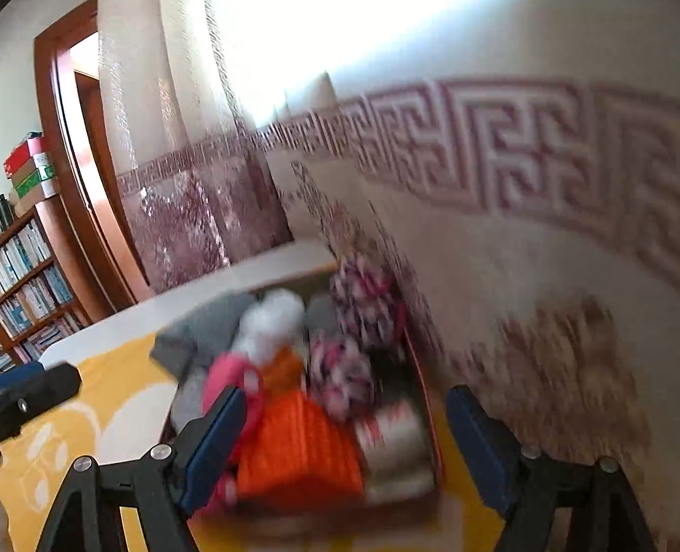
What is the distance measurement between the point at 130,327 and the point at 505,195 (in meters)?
0.58

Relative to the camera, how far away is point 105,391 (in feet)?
0.97

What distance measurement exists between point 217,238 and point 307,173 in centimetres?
28.7

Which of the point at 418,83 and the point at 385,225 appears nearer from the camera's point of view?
the point at 418,83

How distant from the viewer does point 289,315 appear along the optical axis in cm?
20.7

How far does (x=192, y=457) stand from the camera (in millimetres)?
66

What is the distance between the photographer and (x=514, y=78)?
0.07 metres

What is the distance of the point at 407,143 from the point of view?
0.394 feet

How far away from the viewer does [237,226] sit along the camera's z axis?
0.56 metres

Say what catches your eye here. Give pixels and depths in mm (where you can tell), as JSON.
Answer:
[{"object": "box", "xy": [430, 415], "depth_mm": 157}, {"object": "bookshelf", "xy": [9, 286]}]

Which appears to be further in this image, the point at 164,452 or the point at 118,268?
the point at 118,268

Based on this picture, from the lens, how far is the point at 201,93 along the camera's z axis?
0.43 m

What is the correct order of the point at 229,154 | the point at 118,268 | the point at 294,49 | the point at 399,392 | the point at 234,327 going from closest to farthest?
the point at 399,392 → the point at 234,327 → the point at 294,49 → the point at 229,154 → the point at 118,268

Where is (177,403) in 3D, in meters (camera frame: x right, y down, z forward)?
(-0.107, 0.080, 0.164)

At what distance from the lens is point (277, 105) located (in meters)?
0.40

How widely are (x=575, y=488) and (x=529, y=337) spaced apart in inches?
3.15

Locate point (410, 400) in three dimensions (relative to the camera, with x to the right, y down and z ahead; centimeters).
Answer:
(4.3, 7.5, 16.9)

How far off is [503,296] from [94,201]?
1718mm
